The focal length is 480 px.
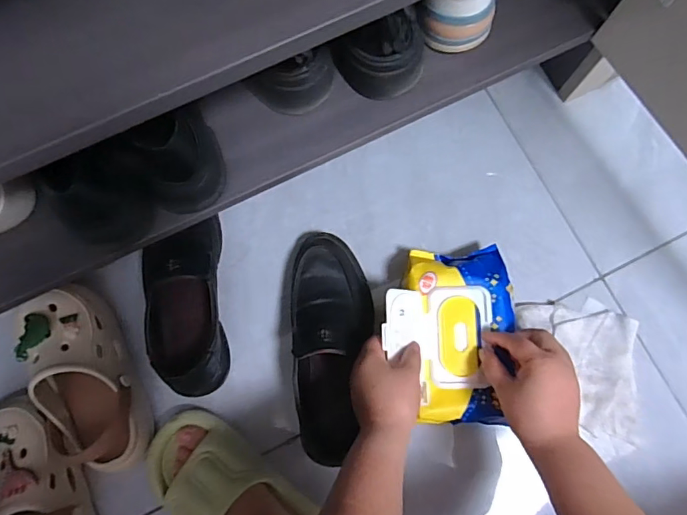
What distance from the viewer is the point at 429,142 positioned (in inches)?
25.96

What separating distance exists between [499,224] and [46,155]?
51.8 centimetres

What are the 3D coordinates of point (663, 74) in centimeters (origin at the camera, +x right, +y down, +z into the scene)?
(32.7, -18.7, 49.0)

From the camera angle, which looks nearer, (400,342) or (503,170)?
(400,342)

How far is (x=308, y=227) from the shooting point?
0.640 metres

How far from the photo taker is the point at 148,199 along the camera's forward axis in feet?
1.492

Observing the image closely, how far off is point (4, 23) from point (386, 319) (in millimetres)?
393

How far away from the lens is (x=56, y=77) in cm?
31.2

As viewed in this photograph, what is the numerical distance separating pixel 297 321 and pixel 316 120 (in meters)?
0.230

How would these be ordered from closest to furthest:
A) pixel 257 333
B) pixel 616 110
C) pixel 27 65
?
1. pixel 27 65
2. pixel 257 333
3. pixel 616 110

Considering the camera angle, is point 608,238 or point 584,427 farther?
point 608,238

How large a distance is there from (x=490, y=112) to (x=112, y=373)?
590 millimetres

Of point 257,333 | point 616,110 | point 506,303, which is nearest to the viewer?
point 506,303

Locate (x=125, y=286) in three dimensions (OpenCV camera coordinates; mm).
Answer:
(-288, 38, 632)

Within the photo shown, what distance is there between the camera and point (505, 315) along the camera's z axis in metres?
0.544

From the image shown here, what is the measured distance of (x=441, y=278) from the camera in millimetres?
554

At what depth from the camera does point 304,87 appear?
19.35 inches

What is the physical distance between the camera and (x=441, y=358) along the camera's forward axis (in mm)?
538

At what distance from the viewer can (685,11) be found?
1.436 ft

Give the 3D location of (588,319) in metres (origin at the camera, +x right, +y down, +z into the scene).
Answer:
(0.312, 0.078, 0.611)

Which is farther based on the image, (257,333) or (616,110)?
(616,110)

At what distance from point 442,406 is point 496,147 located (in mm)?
355

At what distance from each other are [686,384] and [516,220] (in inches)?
11.47
